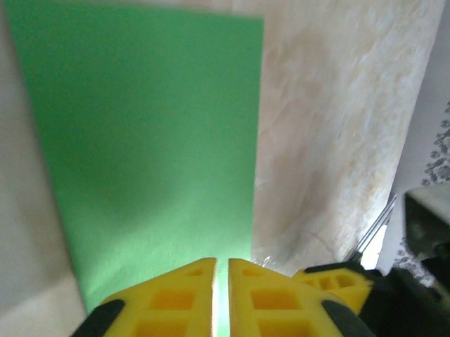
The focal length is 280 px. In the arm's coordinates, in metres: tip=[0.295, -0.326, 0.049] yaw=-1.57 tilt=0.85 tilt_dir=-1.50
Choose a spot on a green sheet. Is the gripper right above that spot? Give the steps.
Green sheet: pixel (144, 91)
Going straight down, the gripper lands at: (160, 231)
Gap right in the picture ≈ -0.002 m
Gap up in the picture ≈ 0.056 m
Picture right, in the arm's axes = (cos(yaw), sin(yaw)) = (cos(-1.57), sin(-1.57)) = (0.001, -1.000)
Picture up, in the arm's axes = (-sin(yaw), cos(yaw)) = (1.000, 0.001)
Move = gap right × picture right + gap up × picture up = -0.002 × (0.001, -1.000) + 0.056 × (1.000, 0.001) = (0.056, 0.002) m
Target = tip + move = (0.295, -0.326) + (0.056, 0.002) = (0.351, -0.324) m
Length of the move = √(0.056² + 0.002²) = 0.056 m
Lined up (within 0.02 m)? 0.056 ≥ 0.02, so no
